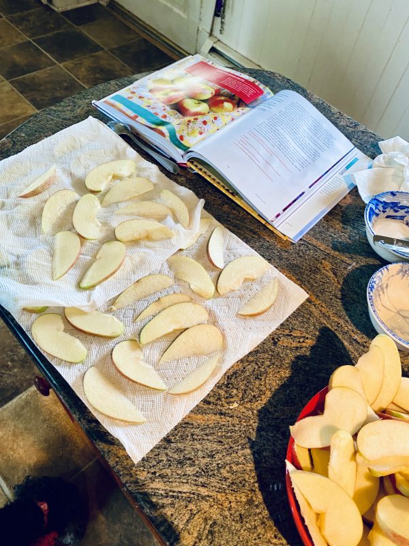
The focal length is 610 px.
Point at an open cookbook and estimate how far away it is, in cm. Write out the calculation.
Pixel: (248, 147)
Edge pixels: (131, 84), (348, 190)
Apparent span = √((348 − 131)² + (190 − 84)²) = 242 px
Actual span ≈ 35.5 cm
Distance from the camera = focal length × actual span / apparent span = 610 × 35.5 / 242 = 89.5 cm
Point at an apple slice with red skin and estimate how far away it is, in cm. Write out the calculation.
Pixel: (40, 183)
Edge pixels: (18, 196), (56, 170)
Apparent span = √((56 − 18)² + (196 − 170)²) = 46 px
Actual span ≈ 6.1 cm
Distance from the camera = focal length × actual span / apparent span = 610 × 6.1 / 46 = 80.9 cm
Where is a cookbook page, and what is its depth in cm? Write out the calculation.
Pixel: (275, 151)
Edge pixels: (188, 160), (341, 134)
Apparent span = √((341 − 188)² + (160 − 134)²) = 155 px
Actual span ≈ 22.3 cm
Distance from the camera = focal length × actual span / apparent span = 610 × 22.3 / 155 = 87.8 cm
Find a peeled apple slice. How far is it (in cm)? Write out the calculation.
Pixel: (109, 398)
Edge pixels: (84, 376), (142, 422)
Apparent span = √((142 − 84)² + (422 − 376)²) = 74 px
Actual span ≈ 7.9 cm
Distance from the camera = focal length × actual span / apparent span = 610 × 7.9 / 74 = 65.1 cm
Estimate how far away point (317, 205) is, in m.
0.88
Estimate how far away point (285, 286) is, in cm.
77.0
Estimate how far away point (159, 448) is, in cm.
64.1
